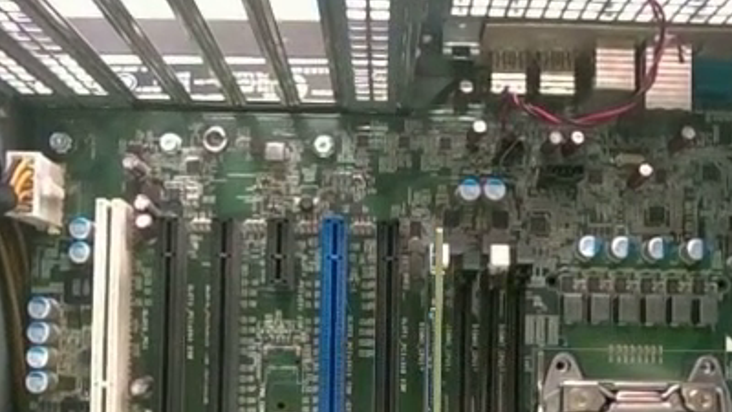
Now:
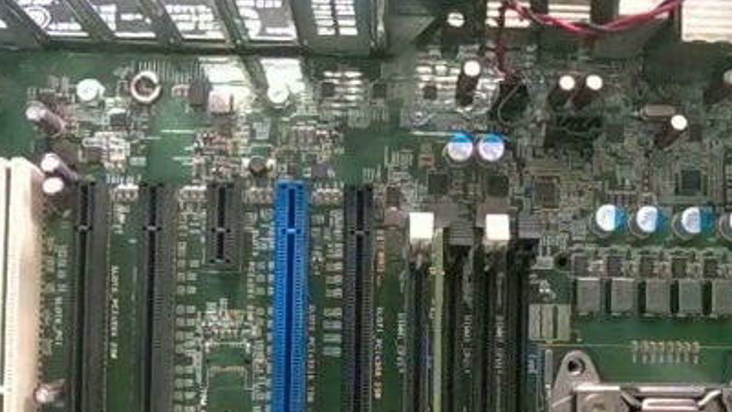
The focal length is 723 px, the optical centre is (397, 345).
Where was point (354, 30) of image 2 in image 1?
[385, 95]
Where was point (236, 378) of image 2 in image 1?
[289, 374]
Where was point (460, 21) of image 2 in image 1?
[469, 87]
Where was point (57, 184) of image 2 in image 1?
[147, 219]
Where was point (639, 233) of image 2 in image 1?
[614, 258]
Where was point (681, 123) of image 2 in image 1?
[648, 170]
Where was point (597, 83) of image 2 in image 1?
[580, 138]
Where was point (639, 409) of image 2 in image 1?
[613, 400]
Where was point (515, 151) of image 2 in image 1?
[514, 190]
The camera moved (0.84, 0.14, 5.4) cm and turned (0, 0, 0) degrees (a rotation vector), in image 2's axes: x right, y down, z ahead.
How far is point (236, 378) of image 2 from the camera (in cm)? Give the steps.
In image 1: (289, 374)
Lens distortion: small
With the camera's turn undone = (289, 374) rotated by (0, 0, 0) degrees = (289, 374)
Shift in x = 289 - 236 = 53 px
Pixels from centre = 289 - 397 = -108 px
Depth = (focal length * move right - pixels from centre * move ahead) / shift = (723 * 0.84 - (-108) * 5.4) / 53 = (607.32 - (-583.2)) / 53 = 1190.52 / 53 = 22.5 cm
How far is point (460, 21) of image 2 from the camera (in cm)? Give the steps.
In image 1: (469, 87)
Lens distortion: small
With the camera's turn undone = (469, 87) rotated by (0, 0, 0) degrees = (469, 87)
Shift in y = 87 - 21 = 66 px
Pixels from centre = 87 - 345 = -258 px
Depth = (focal length * move down - pixels from centre * move ahead) / shift = (723 * 0.14 - (-258) * 5.4) / 66 = (101.22 - (-1393.2)) / 66 = 1494.42 / 66 = 22.6 cm
